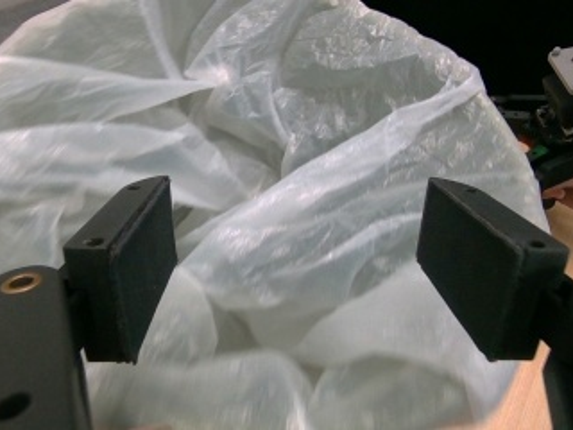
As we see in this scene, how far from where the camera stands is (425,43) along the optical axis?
7.67 inches

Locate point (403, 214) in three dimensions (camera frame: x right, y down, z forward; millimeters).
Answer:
(53, 0, 177)

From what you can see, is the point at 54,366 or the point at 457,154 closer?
the point at 54,366

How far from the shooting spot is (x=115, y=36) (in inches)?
7.08

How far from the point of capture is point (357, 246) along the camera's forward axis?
0.568 ft

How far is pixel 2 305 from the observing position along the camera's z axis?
6.4 centimetres

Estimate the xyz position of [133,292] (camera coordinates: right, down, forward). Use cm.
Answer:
(-3.2, 1.6, 8.0)

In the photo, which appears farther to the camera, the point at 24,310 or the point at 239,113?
the point at 239,113

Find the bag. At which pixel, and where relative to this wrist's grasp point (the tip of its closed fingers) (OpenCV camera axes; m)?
(299, 205), offset (0.004, 0.000, 0.071)

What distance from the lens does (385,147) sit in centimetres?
18.4

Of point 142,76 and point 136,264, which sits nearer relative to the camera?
point 136,264

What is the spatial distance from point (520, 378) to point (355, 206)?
246 millimetres

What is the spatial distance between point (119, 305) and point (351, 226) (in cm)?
12.1

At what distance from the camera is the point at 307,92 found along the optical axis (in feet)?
0.706

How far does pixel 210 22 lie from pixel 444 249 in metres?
0.177

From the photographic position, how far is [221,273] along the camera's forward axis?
17.3cm

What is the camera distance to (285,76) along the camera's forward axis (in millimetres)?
215

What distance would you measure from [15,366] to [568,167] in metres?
0.373
